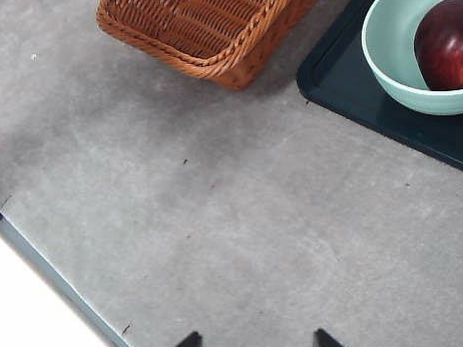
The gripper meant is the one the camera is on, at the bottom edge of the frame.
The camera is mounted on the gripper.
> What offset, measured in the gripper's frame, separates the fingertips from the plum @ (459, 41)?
right by 13.4cm, then up by 8.4cm, then forward by 22.1cm
